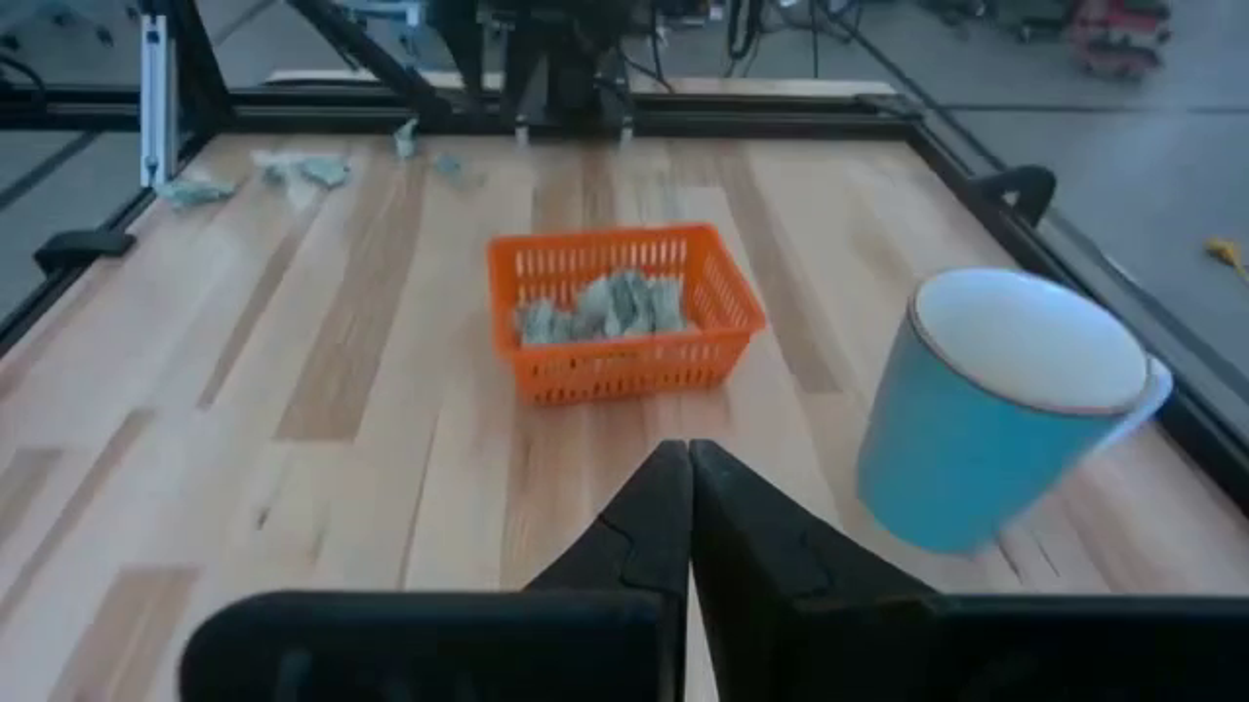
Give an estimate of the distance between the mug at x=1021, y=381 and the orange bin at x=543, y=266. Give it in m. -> 0.284 m
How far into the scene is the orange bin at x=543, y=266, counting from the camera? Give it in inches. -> 16.7 in
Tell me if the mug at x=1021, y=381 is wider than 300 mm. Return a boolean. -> false
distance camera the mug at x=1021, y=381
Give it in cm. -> 24.3 cm
